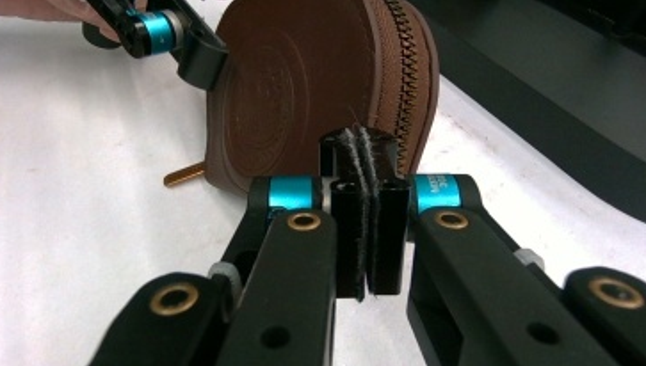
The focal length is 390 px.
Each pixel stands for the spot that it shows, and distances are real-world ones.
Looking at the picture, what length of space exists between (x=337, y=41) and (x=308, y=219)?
0.053m

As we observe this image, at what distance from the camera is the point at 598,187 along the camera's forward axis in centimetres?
18.7

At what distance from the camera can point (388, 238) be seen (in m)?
0.083

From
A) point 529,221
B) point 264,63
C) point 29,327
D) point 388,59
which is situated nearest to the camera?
point 388,59

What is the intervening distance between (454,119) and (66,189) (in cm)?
20.9

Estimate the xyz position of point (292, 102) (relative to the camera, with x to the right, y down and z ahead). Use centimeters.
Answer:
(-0.9, -2.4, 11.6)

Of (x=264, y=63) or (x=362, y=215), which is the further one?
(x=264, y=63)

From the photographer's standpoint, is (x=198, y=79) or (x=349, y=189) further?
(x=198, y=79)

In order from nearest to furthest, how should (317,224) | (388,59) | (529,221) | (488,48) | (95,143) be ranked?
(317,224)
(388,59)
(529,221)
(95,143)
(488,48)

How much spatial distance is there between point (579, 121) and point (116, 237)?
0.221 m

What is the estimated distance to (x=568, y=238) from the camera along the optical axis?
17.5 cm

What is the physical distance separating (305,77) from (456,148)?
0.125m

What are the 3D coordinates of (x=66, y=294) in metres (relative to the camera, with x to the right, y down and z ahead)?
(-0.105, 0.046, 0.157)

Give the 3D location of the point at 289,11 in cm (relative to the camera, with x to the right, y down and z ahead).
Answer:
(-1.0, -5.2, 11.7)

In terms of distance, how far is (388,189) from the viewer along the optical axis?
7.8cm

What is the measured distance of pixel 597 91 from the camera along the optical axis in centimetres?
23.7

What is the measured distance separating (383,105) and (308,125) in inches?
0.92

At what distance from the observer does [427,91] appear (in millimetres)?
107

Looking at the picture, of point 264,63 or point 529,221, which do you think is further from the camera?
point 529,221

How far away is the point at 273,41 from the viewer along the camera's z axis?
0.406 ft

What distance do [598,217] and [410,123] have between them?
13.5 centimetres

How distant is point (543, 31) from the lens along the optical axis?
278 millimetres

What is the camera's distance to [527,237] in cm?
17.5
